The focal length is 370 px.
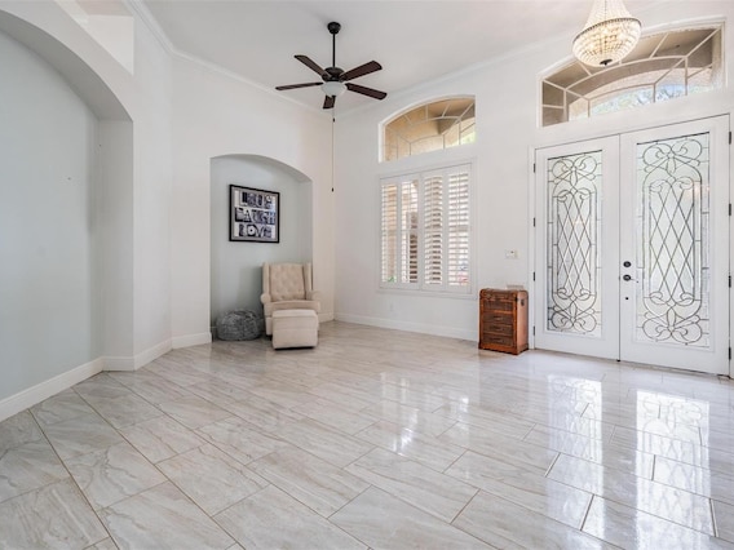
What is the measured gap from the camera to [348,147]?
6737 mm

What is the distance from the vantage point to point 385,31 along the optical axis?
4.37 meters

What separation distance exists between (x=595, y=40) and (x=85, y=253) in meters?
4.91

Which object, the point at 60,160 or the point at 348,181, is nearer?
the point at 60,160

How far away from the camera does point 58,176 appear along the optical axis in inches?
126

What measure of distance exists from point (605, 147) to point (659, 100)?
2.08ft

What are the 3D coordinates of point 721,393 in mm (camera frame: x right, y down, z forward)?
(3046, 1017, 3252)

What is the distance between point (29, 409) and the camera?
110 inches

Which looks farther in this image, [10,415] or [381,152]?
[381,152]

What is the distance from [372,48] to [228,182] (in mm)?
2867

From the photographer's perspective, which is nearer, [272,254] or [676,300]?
[676,300]

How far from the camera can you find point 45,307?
3079 mm

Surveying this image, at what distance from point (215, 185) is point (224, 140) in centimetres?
72

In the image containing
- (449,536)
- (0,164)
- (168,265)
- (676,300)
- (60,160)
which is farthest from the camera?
(168,265)

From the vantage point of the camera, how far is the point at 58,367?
3217 mm

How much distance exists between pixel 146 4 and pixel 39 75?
150 centimetres

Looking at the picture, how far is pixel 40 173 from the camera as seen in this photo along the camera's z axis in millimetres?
3003

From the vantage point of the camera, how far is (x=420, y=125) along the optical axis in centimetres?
597

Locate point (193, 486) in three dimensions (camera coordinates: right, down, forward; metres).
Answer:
(-0.89, 1.08, 1.87)

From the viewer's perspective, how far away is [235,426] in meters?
2.57

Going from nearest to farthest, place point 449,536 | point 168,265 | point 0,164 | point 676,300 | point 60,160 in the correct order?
point 449,536 → point 0,164 → point 60,160 → point 676,300 → point 168,265

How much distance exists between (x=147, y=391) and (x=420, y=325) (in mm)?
3813

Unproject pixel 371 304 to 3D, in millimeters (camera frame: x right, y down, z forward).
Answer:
(74, 509, 6460)
